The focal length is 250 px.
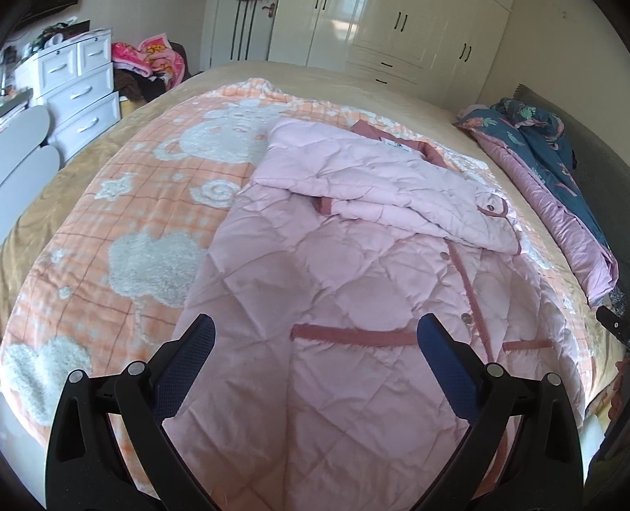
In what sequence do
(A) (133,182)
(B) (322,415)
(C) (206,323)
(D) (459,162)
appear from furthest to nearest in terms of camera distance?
(D) (459,162) > (A) (133,182) > (B) (322,415) > (C) (206,323)

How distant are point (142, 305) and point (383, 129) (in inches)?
27.65

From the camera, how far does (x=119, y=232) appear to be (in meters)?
0.23

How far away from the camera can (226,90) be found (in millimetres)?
561

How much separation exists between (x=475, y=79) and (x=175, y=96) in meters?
3.05

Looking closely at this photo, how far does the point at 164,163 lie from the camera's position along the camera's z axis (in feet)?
1.09

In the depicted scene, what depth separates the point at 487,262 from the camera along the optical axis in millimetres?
321

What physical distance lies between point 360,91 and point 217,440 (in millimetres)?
1335

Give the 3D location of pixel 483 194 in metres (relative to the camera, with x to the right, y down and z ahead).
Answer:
(0.317, -0.113, 0.377)

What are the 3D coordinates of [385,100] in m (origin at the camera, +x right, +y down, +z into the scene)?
(0.352, -0.768, 1.022)

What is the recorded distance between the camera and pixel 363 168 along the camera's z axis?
31.4 centimetres

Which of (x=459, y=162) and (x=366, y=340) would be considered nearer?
(x=366, y=340)

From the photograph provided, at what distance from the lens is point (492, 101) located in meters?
1.84

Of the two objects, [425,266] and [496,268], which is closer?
[425,266]

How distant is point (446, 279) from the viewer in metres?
0.28

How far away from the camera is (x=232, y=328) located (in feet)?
0.56

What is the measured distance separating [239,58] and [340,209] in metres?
3.27
